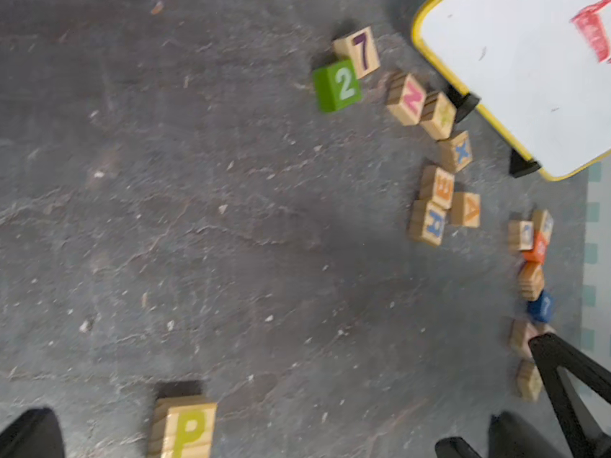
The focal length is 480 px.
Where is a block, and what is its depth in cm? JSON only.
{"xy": [184, 417], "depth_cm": 25.1}
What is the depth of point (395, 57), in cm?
40.7
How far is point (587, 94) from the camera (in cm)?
47.1
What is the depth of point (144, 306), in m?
0.254
